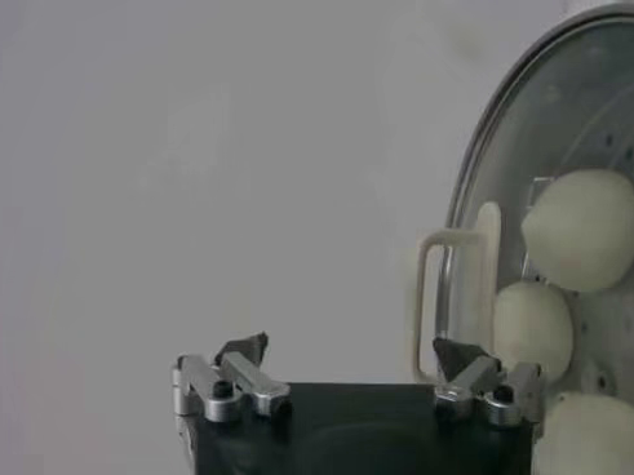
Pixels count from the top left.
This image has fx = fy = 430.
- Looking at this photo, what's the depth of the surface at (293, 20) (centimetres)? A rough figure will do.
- 57 centimetres
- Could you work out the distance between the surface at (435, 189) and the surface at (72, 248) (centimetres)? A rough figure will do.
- 48 centimetres
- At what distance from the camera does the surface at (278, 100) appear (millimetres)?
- 565 millimetres
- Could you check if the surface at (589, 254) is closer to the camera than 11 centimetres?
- no
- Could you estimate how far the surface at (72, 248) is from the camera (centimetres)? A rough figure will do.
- 56 centimetres
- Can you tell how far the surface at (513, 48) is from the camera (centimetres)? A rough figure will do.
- 57 centimetres
